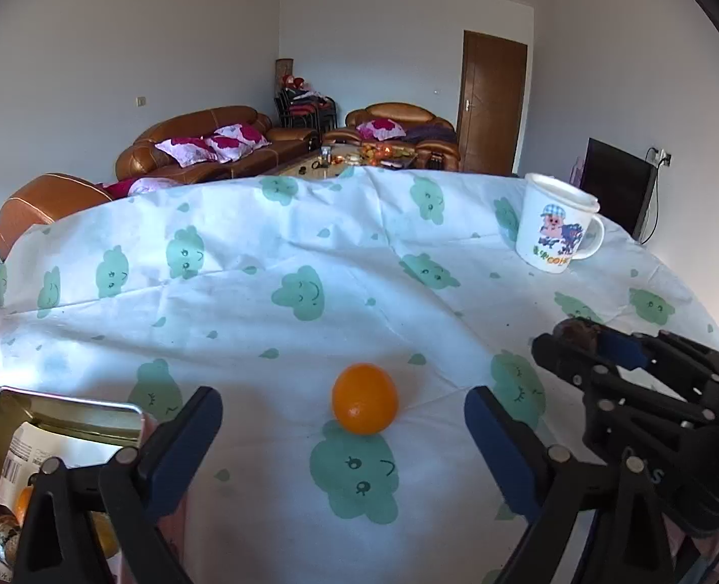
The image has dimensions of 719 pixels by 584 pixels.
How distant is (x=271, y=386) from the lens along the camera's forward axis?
0.591 feet

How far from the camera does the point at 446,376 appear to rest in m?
0.194

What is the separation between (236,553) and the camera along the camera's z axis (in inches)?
3.79

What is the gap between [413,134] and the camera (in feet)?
10.265

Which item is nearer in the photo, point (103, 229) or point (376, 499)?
point (376, 499)

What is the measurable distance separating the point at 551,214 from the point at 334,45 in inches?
176.94

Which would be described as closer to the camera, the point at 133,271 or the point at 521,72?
the point at 133,271

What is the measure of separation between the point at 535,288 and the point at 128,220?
0.452 metres

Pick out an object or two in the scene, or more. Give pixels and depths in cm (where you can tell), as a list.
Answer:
- orange (364, 399): 14.8 cm
- pink tin box (56, 443)
- brown fruit (574, 334): 13.7 cm

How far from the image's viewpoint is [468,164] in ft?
12.605

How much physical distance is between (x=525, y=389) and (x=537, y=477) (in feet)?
0.434

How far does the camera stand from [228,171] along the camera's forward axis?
2.043 metres

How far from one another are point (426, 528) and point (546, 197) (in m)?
0.317

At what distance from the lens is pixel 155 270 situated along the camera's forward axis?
10.47 inches

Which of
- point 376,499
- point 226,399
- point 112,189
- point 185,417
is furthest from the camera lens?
point 112,189

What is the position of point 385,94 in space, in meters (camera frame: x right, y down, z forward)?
(0.382, -2.659, 3.542)

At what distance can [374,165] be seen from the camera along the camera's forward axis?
185.5cm

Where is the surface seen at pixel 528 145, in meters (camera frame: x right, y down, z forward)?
(2.240, -1.935, 3.297)
